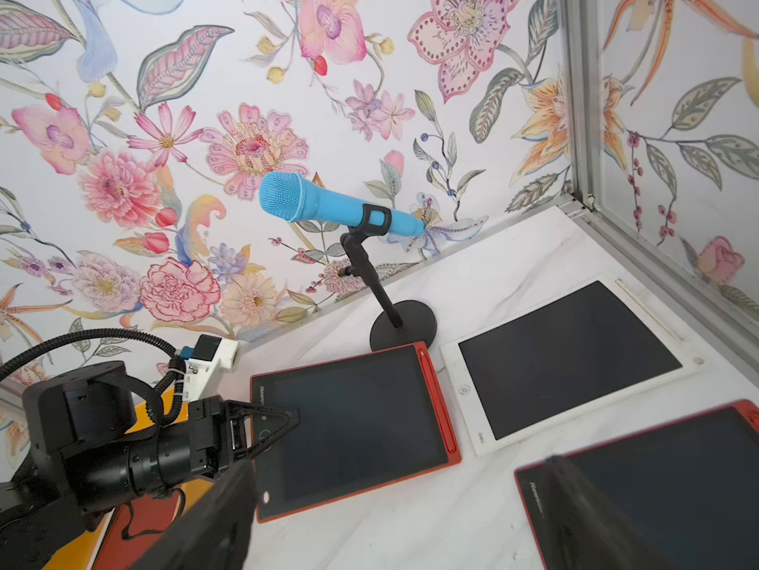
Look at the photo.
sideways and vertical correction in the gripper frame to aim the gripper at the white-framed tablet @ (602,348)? right 247 mm, down 149 mm
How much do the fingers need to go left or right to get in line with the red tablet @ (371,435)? left 28 mm
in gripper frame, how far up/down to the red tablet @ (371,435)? down 235 mm
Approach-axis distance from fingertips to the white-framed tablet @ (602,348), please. 276 mm
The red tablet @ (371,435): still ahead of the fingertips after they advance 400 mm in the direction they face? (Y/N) N
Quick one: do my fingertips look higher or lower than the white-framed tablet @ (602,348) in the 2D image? lower
